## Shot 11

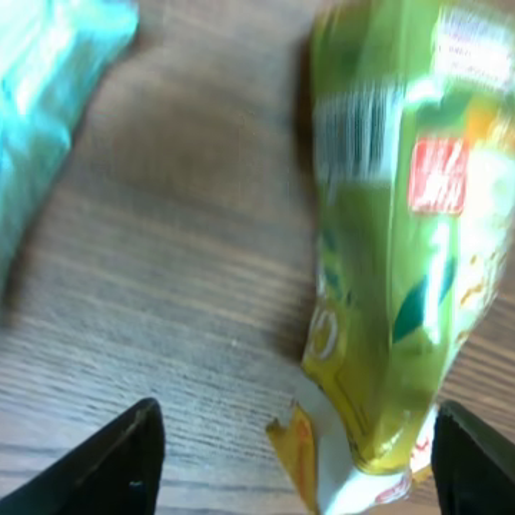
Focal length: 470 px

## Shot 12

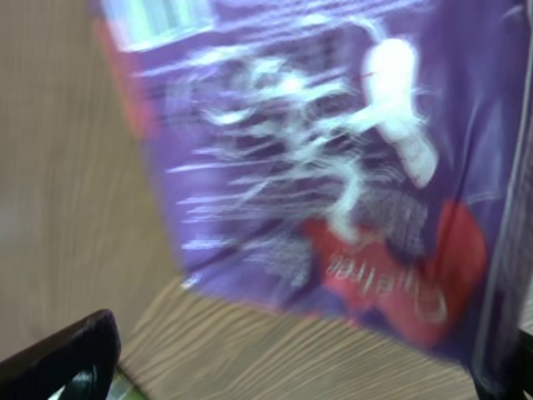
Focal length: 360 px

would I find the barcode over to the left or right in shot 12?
left
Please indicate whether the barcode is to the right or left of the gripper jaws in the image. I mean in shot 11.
right
